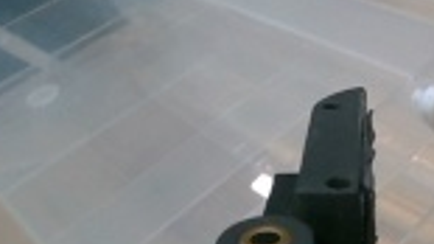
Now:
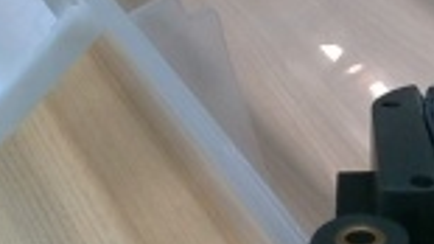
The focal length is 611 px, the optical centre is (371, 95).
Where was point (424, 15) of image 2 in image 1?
out of view
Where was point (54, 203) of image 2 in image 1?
out of view
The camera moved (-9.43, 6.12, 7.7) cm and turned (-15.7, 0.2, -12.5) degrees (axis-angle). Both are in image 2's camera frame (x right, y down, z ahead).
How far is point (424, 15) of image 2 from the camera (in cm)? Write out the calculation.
Match in image 1: out of view, so can't triangulate
Depth ≈ 26.8 cm
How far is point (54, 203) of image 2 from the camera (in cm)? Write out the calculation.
Match in image 1: out of view, so can't triangulate
Depth ≈ 21.6 cm
